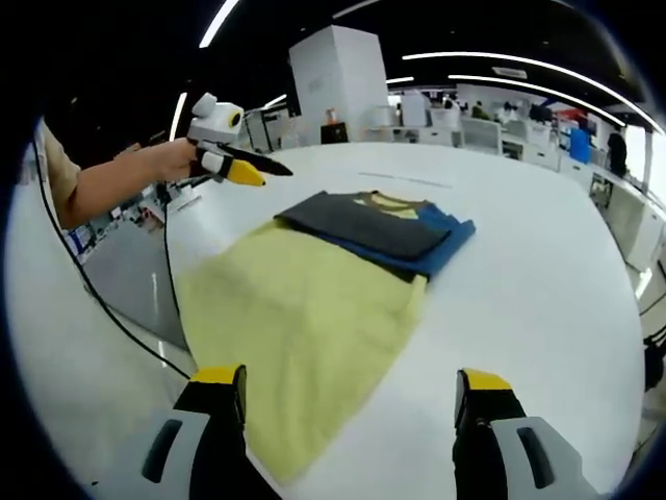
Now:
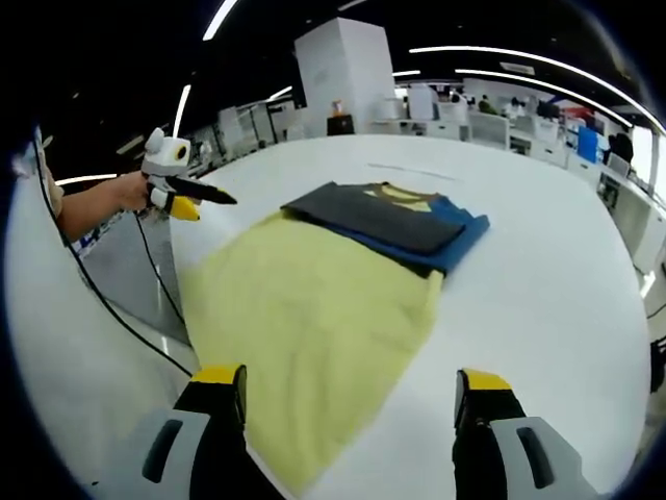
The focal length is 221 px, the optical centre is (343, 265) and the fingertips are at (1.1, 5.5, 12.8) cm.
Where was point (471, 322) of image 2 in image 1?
[455, 323]
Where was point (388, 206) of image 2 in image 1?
[376, 214]
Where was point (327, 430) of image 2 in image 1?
[315, 425]
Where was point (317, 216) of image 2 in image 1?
[308, 224]
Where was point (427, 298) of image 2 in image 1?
[410, 301]
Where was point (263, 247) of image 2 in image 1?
[257, 254]
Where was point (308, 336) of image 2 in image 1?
[299, 339]
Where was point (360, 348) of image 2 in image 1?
[347, 349]
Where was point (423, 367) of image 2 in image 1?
[407, 366]
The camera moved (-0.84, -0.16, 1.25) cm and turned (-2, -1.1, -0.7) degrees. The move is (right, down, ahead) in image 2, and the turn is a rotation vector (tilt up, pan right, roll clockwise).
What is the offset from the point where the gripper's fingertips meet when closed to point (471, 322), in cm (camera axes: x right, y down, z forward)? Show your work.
In image 1: (455, 323)
Lens distortion: too large to triangulate
Depth by eye ≈ 16.9 cm
Right of the camera ≈ 11.5 cm
Down from the camera ≈ 5.1 cm
From the fingertips = (right, down, depth) − fingertips = (11.5, 5.1, 16.9) − (1.1, 5.5, 12.8) = (10.4, -0.4, 4.1) cm
Between the fingers? no
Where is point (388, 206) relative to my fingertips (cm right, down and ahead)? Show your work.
In image 1: (376, 214)
Lens distortion: small
Without the rotation = (376, 214) rotated by (2, 1.1, 0.7) degrees = (381, 206)
Disparity in x = 381 − 388 = -7 px, too small to triangulate
Depth by eye ≈ 34.3 cm
Right of the camera ≈ 7.3 cm
Down from the camera ≈ -9.5 cm
From the fingertips = (right, down, depth) − fingertips = (7.3, -9.5, 34.3) − (1.1, 5.5, 12.8) = (6.2, -15.0, 21.5) cm
Between the fingers? no
